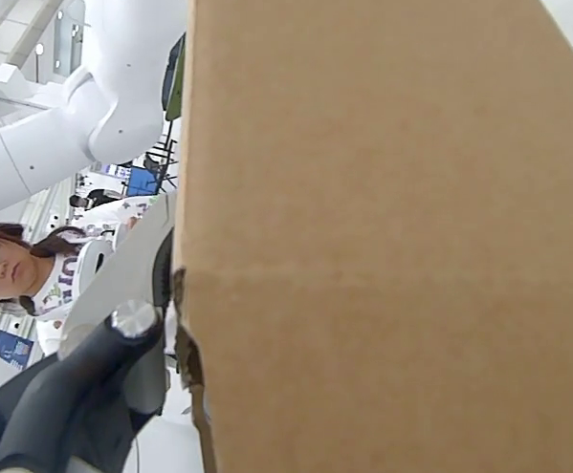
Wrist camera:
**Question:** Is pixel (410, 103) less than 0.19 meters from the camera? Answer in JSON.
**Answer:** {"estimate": true}

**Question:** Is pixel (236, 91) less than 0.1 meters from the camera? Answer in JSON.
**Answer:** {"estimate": true}

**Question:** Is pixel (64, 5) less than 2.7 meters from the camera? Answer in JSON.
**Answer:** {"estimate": false}

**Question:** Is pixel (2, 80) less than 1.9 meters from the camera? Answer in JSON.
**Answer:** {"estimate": false}

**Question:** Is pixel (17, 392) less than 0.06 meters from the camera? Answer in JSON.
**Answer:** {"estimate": false}

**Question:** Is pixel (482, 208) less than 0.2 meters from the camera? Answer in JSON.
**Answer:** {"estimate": true}

